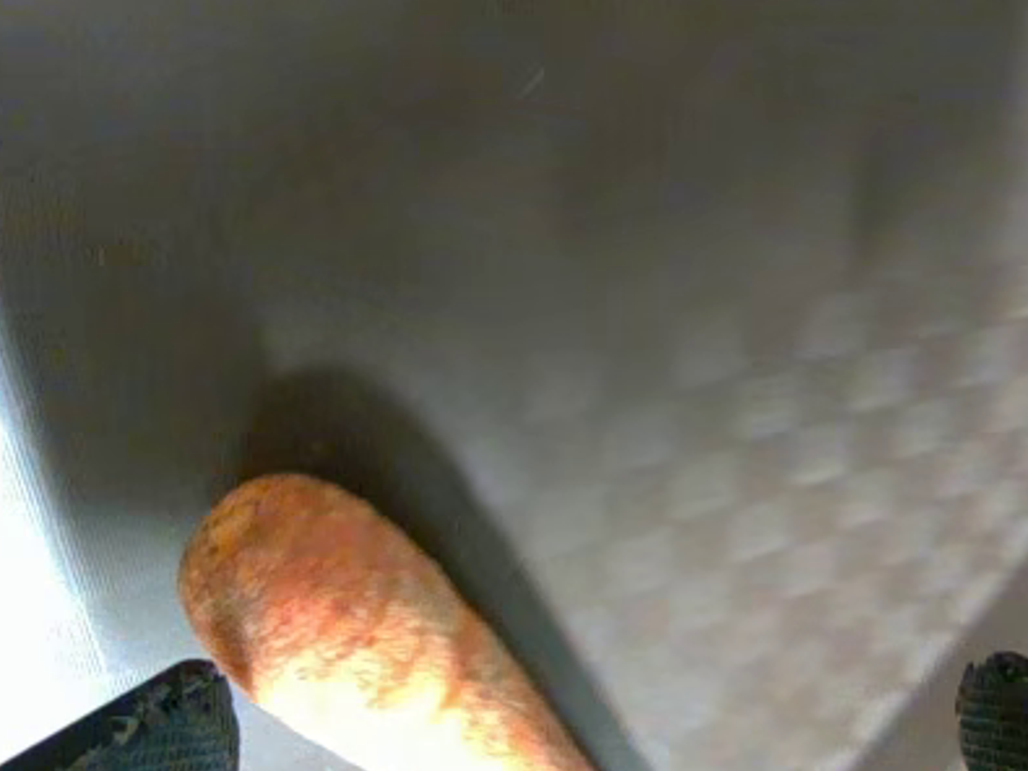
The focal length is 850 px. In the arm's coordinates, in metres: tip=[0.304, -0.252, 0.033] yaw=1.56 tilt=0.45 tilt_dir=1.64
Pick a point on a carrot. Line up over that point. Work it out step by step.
Carrot: at (339, 631)
Where the gripper would land: (465, 515)
Error right in the image ≈ -0.023 m
Error up in the image ≈ 0.002 m
Image right, in the arm's axes = (cos(yaw), sin(yaw)) = (cos(1.56), sin(1.56)) = (0.011, 1.000)
Image up, in the arm's axes = (-sin(yaw), cos(yaw)) = (-1.000, 0.011)
Move = error right × image right + error up × image up = -0.023 × (0.011, 1.000) + 0.002 × (-1.000, 0.011) = (-0.002, -0.023) m
Goal = tip + move = (0.304, -0.252) + (-0.002, -0.023) = (0.302, -0.275) m
Length of the move = √((-0.002)² + (-0.023)²) = 0.023 m
Lined up already (within 0.02 m)? 0.023 ≥ 0.02, so no
